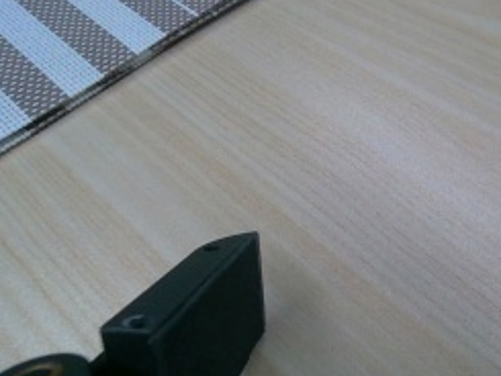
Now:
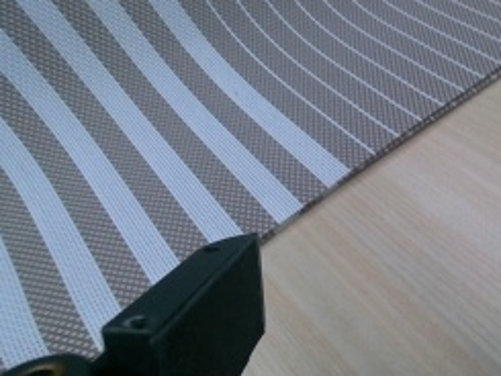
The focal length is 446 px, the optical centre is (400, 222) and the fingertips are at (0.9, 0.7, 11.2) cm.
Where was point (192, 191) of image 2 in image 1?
out of view
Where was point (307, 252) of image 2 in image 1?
[110, 129]
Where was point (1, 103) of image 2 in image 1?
out of view
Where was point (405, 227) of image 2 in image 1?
[233, 96]
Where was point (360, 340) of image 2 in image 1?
[169, 219]
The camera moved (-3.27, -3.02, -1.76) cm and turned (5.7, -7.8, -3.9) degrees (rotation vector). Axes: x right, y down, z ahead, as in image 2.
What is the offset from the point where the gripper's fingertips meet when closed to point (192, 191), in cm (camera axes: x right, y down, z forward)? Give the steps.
Same point in image 1: out of view, so can't triangulate
Depth ~ 17.8 cm
Right of the camera = (x - centre x) * depth / focal length = (192 - 400) * 17.8 / 446 = -8.3 cm
Down from the camera = (y - centre y) * depth / focal length = (191 - 222) * 17.8 / 446 = -1.2 cm
Offset = (right, down, depth) - fingertips = (-8.3, -1.2, 17.8) - (0.9, 0.7, 11.2) = (-9.2, -1.9, 6.6) cm
Between the fingers? no
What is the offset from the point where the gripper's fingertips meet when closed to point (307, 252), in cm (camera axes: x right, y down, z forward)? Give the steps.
Same point in image 1: (110, 129)
Lens distortion: small
With the camera's turn undone = (110, 129) rotated by (-5.7, 7.8, 3.9) degrees = (198, 164)
Shift in x = 198 - 307 = -109 px
Pixels from centre = 198 - 400 = -202 px
Depth = (focal length * move right - pixels from centre * move ahead) / shift = (446 * (-3.27) - (-202) * (-1.76)) / (-109) = (-1458.42 - 355.52) / (-109) = -1813.94 / (-109) = 16.6 cm
Right of the camera = (x - centre x) * depth / focal length = (307 - 400) * 16.6 / 446 = -3.5 cm
Down from the camera = (y - centre y) * depth / focal length = (252 - 222) * 16.6 / 446 = 1.1 cm
Offset = (right, down, depth) - fingertips = (-3.5, 1.1, 16.6) - (0.9, 0.7, 11.2) = (-4.4, 0.4, 5.4) cm
Between the fingers? no
